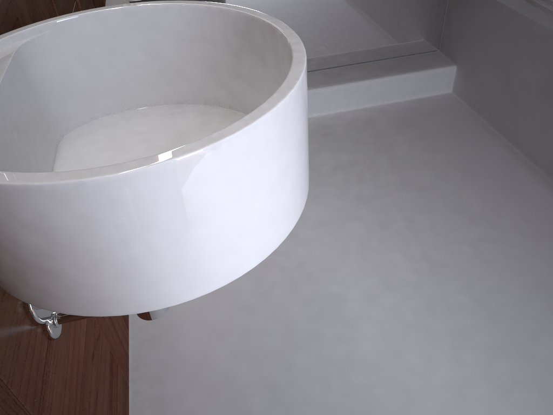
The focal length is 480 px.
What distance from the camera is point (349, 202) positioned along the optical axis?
1645mm

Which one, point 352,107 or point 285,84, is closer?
point 285,84

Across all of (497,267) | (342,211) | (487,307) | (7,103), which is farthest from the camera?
(342,211)

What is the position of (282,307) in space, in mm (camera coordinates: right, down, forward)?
(17, 277, 1326)

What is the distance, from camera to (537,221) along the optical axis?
1.52 metres

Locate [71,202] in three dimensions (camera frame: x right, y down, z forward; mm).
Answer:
(-160, -4, 373)

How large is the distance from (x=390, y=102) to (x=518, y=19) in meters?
0.60

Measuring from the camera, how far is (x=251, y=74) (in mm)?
668

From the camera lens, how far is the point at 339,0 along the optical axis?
1.96 metres

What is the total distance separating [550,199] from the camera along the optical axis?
1594 millimetres

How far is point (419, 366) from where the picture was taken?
1170mm

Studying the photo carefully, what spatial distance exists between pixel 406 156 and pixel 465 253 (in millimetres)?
512

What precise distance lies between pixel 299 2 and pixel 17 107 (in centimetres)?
159

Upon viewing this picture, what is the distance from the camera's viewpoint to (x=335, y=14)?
199 centimetres

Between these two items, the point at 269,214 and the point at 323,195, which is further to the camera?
the point at 323,195

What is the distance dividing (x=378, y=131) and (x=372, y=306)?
0.90 meters

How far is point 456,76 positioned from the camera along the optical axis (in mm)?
2116

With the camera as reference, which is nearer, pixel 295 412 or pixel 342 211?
pixel 295 412

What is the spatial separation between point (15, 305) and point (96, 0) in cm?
145

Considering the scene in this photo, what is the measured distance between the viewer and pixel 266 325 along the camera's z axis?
50.7 inches

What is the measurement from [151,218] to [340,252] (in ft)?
3.68

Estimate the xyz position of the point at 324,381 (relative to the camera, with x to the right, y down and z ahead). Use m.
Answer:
(0.12, 0.42, 1.15)

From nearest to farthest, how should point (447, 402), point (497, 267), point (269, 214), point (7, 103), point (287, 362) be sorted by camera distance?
point (269, 214)
point (7, 103)
point (447, 402)
point (287, 362)
point (497, 267)
